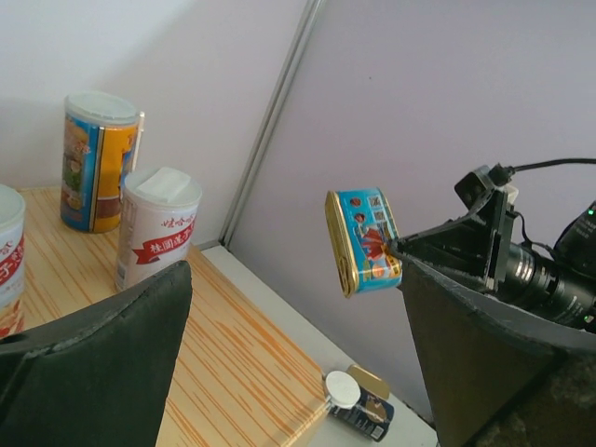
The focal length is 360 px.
What lateral correction lines the TCP up with the white lid at (342, 386)?
Answer: Right 1.7 inches.
Say whether the white-red can at (162, 196) is less than 10 inches from the pincer tips. Write 1 for yes and 0 for no.
Answer: 1
Can you tell how far the white lid at (342, 386) is from the camera?
Answer: About 13.6 inches.
